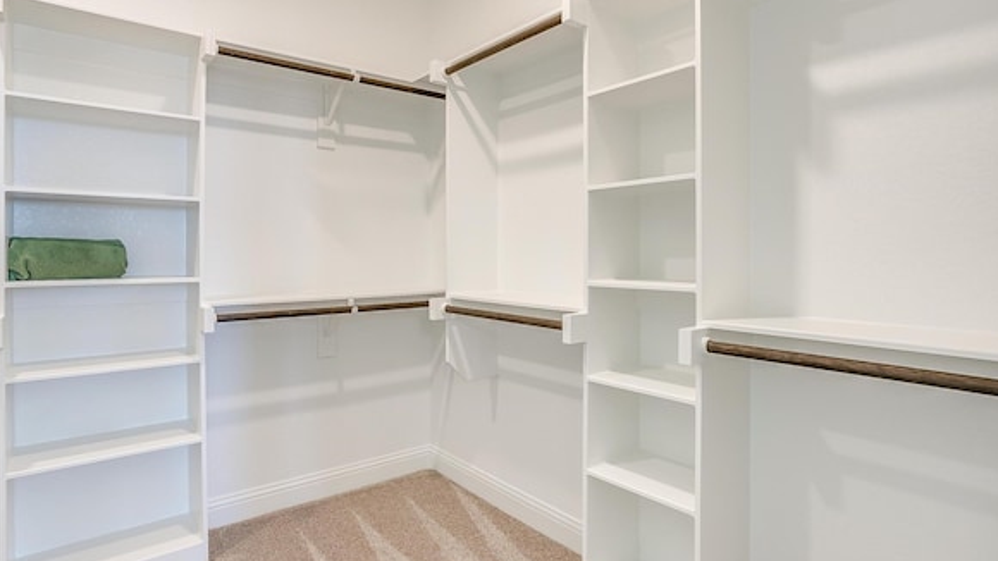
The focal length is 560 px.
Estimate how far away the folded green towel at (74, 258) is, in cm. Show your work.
Edge pixels: (7, 258), (127, 258)
Physical size ~ 40.4 cm
Size in pixels = 127 - 7 = 120 px
Depth = focal length * physical size / size in pixels = 560 * 40.4 / 120 = 188.5 cm
